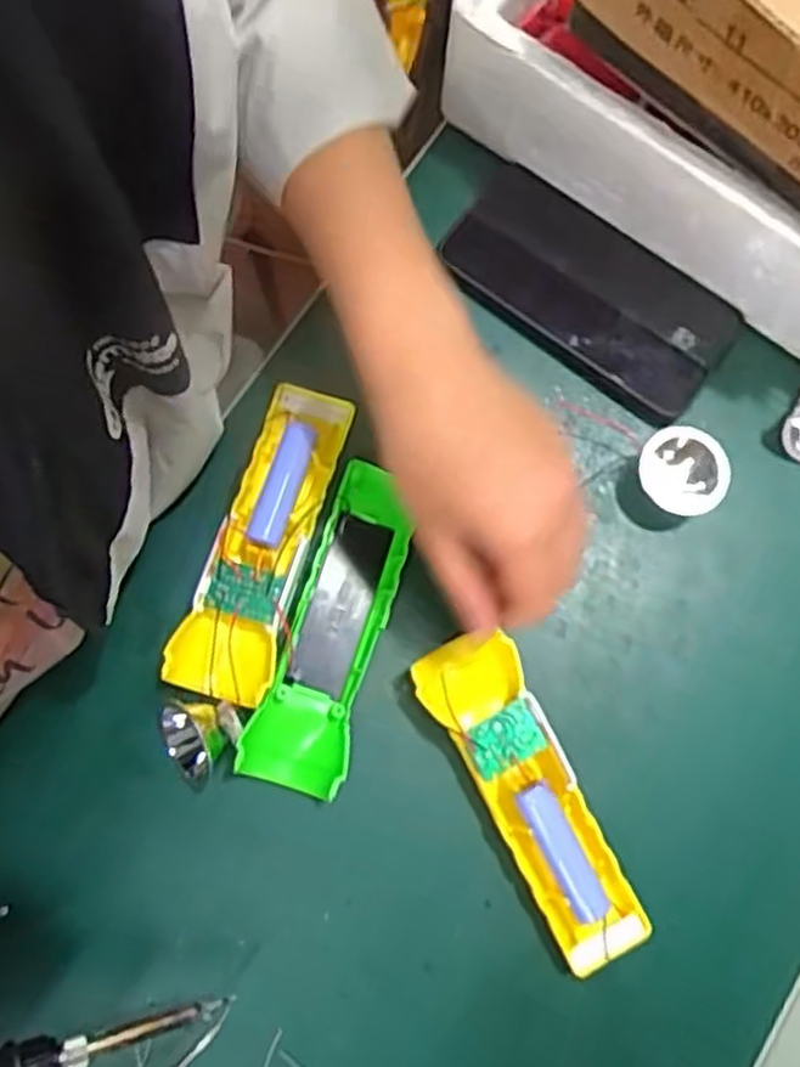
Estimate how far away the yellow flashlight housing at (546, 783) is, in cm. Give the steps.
Edge pixels: (451, 640), (612, 962)
Physical size ≈ 17.3 cm
Size in the image = sqrt((612 - 451)^2 + (962 - 640)^2) = 360 px
Focal length ≈ 820 px
Depth = focal length * physical size / size in the image = 820 * 17.3 / 360 = 39.4 cm
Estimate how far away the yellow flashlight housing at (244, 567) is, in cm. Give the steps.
Edge pixels: (308, 389), (204, 698)
Physical size ≈ 16.6 cm
Size in the image = sqrt((308 - 204)^2 + (698 - 389)^2) = 326 px
Depth = focal length * physical size / size in the image = 820 * 16.6 / 326 = 41.8 cm
